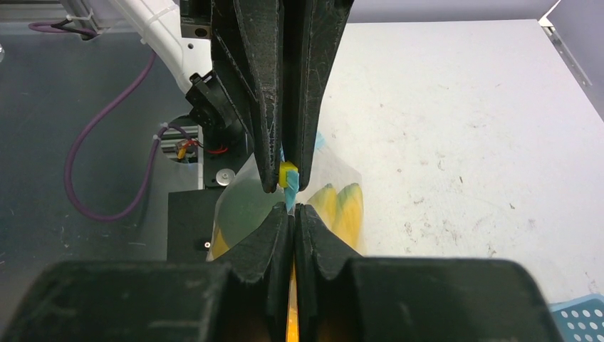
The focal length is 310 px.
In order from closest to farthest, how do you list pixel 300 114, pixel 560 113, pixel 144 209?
pixel 300 114 < pixel 144 209 < pixel 560 113

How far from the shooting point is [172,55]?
1.243ft

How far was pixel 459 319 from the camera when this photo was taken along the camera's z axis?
30 millimetres

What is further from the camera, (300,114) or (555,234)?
(555,234)

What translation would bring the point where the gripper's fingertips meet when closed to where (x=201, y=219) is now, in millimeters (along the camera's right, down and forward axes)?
(-141, 54, 304)

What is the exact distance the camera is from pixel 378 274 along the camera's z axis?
3.8cm

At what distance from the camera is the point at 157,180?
47.8cm

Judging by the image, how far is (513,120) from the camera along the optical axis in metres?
0.599

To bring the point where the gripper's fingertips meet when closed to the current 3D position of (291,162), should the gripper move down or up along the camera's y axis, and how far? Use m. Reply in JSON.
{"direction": "up", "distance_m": 0.022}

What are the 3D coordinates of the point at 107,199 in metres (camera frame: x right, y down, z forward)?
(-0.289, 0.044, 0.460)

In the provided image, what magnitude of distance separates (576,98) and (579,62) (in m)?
0.122

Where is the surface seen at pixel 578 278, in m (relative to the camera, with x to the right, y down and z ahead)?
(0.430, 0.166, 0.473)

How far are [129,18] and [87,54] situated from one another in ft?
0.929

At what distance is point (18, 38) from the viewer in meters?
0.579

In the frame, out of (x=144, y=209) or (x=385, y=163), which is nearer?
(x=144, y=209)

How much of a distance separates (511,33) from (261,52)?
0.830 m

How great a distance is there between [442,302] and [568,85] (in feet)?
2.828

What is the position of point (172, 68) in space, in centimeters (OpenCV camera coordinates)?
(-16.3, -13.0, 39.1)

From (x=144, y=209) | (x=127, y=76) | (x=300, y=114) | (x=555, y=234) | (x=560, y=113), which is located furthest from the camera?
(x=560, y=113)

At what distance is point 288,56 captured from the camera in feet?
0.431

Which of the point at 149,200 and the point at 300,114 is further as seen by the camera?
the point at 149,200

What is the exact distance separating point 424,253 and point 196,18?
1.463 ft

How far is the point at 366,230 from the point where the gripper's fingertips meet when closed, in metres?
0.351

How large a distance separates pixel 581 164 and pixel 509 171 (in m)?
0.151

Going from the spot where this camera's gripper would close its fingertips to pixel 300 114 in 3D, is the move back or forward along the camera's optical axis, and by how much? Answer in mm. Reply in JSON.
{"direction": "back", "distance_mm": 20}

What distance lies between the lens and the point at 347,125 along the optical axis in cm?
56.0

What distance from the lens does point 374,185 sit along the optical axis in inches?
20.13
